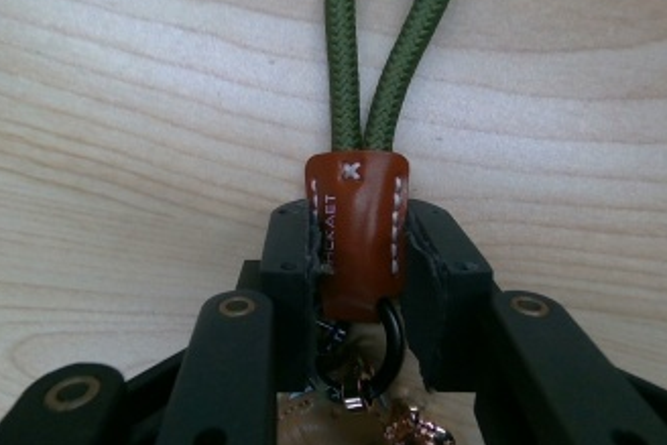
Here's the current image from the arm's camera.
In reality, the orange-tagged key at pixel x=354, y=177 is 1.6 cm wide.
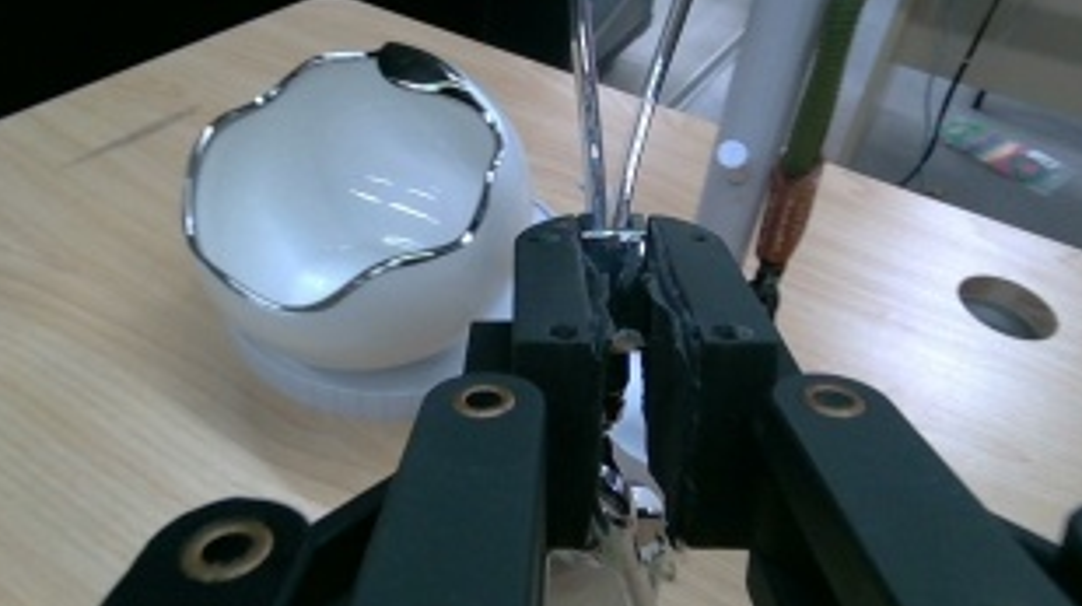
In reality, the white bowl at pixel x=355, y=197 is 12.2 cm wide.
